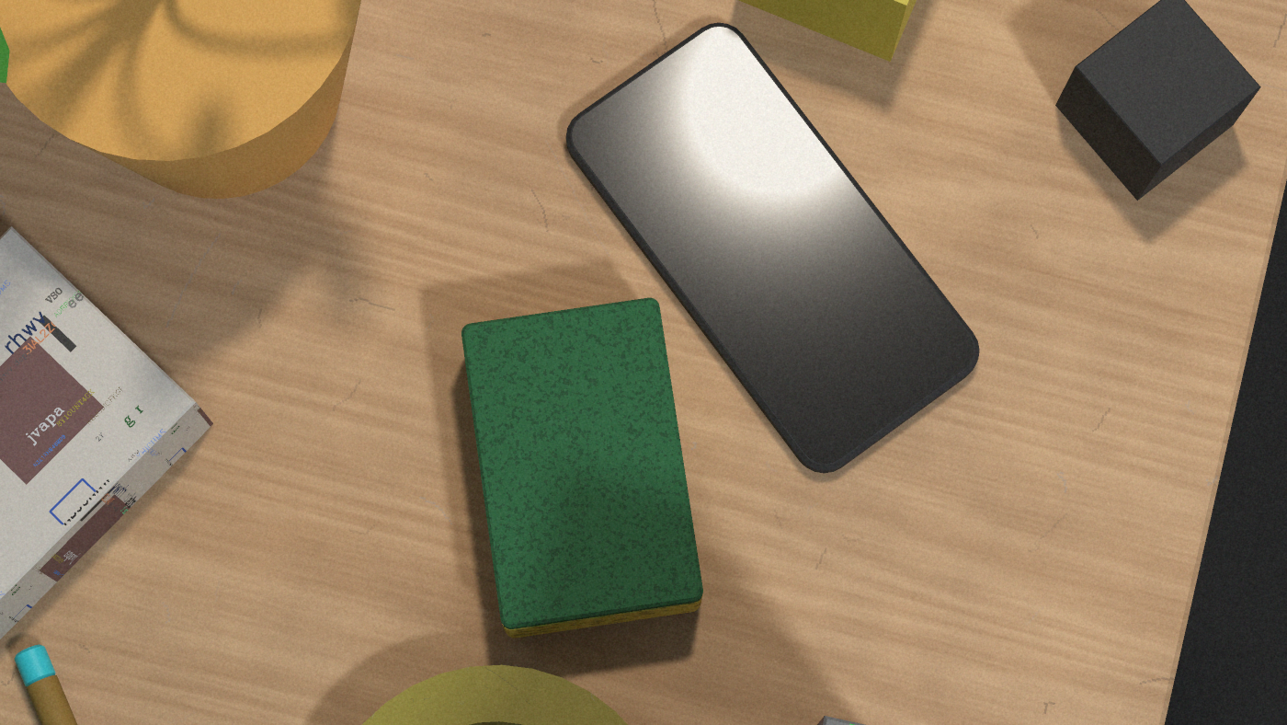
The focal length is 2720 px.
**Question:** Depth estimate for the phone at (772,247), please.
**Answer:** 896 mm

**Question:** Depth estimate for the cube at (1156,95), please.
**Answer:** 872 mm

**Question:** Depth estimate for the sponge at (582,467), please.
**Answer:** 857 mm

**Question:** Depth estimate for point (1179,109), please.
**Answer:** 871 mm

